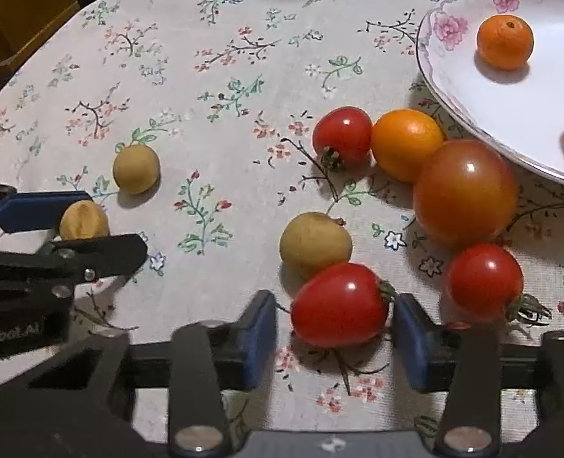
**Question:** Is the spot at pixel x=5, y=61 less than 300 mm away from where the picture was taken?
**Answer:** nope

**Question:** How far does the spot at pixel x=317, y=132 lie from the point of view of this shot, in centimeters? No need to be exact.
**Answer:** ~21 cm

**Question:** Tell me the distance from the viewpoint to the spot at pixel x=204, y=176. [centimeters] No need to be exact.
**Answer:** ~23 cm

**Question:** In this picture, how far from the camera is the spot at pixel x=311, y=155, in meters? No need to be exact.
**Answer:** ~0.23 m

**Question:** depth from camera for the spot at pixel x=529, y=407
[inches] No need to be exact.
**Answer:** ~5 in

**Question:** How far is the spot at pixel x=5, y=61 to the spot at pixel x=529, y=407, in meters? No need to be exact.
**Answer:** ~0.93 m

